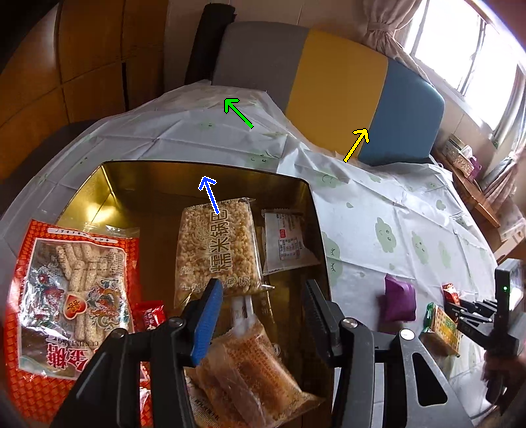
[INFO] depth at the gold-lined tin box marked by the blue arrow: 22.9 cm.
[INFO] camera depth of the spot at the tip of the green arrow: 51.9 cm.
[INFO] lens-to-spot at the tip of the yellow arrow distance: 72.9 cm.
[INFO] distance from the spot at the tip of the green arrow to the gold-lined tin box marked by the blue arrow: 44.3 cm.
